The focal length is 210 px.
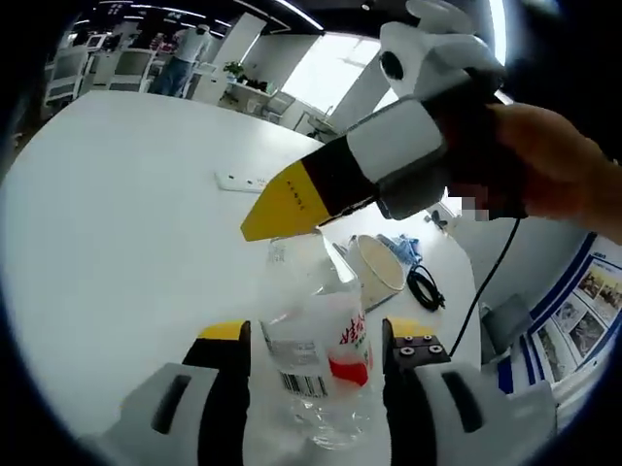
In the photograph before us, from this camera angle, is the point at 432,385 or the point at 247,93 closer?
the point at 432,385

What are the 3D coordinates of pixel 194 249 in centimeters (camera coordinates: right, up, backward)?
(-11.9, -1.7, -17.5)

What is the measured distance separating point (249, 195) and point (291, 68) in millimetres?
4851

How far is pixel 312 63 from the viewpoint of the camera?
10.378ft

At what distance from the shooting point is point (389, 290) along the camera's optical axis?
0.178 metres

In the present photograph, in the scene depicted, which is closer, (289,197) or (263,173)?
(289,197)

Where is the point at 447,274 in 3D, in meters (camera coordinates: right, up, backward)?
(0.466, -0.153, -0.608)

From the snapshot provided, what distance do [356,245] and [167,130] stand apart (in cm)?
42.4

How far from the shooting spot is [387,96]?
2306 mm

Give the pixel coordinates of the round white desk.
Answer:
[126,223]

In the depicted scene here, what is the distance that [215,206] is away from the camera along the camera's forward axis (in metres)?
0.236

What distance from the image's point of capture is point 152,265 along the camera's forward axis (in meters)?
0.132

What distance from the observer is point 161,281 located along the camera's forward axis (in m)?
0.130

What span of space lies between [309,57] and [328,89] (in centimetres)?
123.9

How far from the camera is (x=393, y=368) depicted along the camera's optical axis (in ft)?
0.217

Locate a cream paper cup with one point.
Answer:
(376,267)

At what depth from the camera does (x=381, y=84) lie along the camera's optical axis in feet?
7.615

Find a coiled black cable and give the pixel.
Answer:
(425, 288)

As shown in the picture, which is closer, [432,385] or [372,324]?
[432,385]

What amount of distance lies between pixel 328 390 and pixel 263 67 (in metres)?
6.159

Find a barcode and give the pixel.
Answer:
[305,384]
